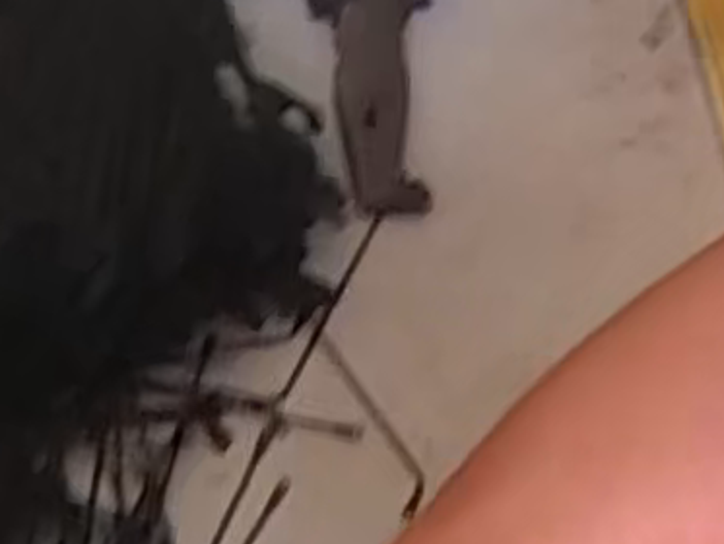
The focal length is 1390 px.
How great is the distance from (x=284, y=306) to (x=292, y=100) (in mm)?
69

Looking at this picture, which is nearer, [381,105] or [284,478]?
[284,478]

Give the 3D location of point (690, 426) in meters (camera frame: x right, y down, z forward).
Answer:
(0.062, 0.029, 0.263)

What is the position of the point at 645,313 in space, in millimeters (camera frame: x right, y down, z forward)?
(59, 8, 287)

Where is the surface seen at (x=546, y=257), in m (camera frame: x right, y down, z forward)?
(0.051, -0.004, 0.385)

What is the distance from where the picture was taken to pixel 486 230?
1.282 ft

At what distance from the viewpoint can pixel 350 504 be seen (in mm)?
344

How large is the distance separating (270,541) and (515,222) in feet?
0.37

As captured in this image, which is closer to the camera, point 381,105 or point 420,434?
point 420,434

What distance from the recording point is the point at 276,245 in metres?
0.38

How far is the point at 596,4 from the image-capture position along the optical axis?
440mm

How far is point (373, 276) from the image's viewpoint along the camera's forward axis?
38.3 cm

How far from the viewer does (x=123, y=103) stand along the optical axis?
0.40 meters

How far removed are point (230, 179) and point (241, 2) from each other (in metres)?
0.09

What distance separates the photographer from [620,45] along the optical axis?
1.392 feet

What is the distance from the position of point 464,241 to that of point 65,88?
11.9 cm

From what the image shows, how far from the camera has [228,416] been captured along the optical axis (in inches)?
14.35

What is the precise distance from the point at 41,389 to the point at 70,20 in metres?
0.11

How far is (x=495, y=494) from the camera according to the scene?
26.4cm

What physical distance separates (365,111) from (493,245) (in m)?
0.06
